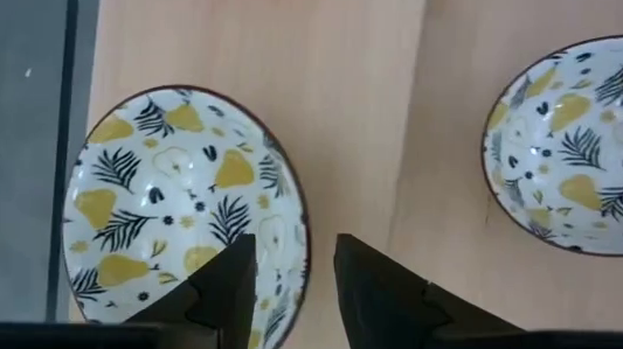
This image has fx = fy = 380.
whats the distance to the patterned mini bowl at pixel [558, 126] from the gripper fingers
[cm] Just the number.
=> 24.3
